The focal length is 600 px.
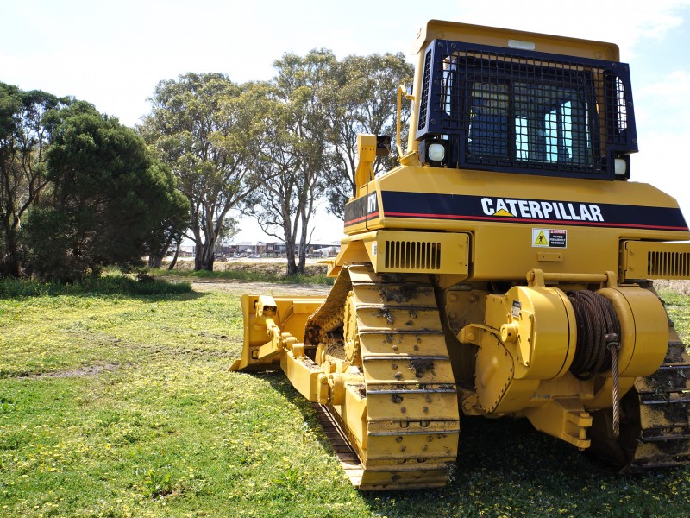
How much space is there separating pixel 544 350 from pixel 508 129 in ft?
6.59

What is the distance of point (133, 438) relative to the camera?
5.67 m

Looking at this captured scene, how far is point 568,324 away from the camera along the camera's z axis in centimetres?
374

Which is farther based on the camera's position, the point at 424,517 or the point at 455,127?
the point at 455,127

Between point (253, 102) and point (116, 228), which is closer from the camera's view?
point (116, 228)

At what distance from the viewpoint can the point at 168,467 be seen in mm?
4939

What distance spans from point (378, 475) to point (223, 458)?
164 cm

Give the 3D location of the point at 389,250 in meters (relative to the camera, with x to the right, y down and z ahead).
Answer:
(0.31, -0.06, 4.25)

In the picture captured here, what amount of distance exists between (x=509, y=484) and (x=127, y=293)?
709 inches

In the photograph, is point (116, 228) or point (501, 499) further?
point (116, 228)

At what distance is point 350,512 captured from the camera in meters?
4.05

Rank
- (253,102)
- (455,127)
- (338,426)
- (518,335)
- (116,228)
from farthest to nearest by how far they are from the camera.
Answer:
(253,102) → (116,228) → (338,426) → (455,127) → (518,335)

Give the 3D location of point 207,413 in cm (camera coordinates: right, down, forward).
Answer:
(-148, 166, 647)

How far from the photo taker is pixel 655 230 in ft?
15.4

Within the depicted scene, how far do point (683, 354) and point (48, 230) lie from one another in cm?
1909

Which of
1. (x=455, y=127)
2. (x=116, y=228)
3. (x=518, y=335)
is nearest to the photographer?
(x=518, y=335)

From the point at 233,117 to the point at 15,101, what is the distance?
1278 cm

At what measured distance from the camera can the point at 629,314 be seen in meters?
3.79

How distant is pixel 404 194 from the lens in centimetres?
427

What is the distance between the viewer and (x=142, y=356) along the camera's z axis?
973cm

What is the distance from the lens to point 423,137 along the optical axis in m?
4.83

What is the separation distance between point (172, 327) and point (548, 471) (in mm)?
9609

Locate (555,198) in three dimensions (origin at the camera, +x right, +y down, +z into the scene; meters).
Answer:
(1.56, -0.45, 4.51)
